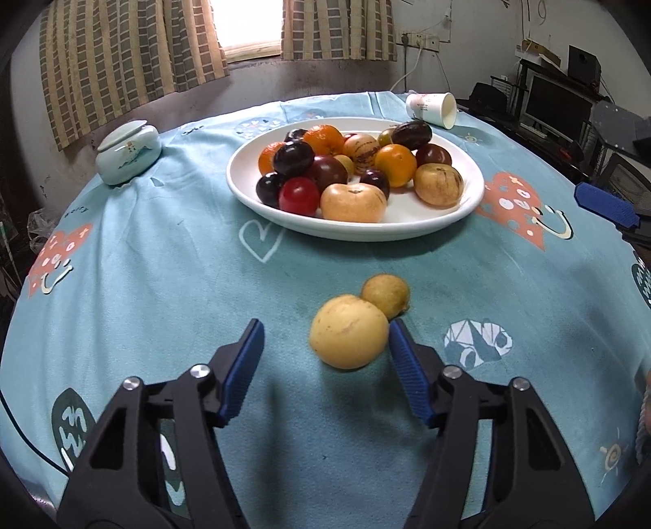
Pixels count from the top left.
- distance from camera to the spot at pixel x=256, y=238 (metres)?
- Approximately 0.192 m
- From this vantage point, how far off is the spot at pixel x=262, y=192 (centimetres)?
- Approximately 19.1 cm
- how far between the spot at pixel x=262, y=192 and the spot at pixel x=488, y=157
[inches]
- Approximately 12.9 in
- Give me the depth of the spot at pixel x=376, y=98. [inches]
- Approximately 19.7 in
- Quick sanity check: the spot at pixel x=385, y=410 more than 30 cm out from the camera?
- No
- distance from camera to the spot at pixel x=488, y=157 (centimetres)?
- Approximately 29.5 cm
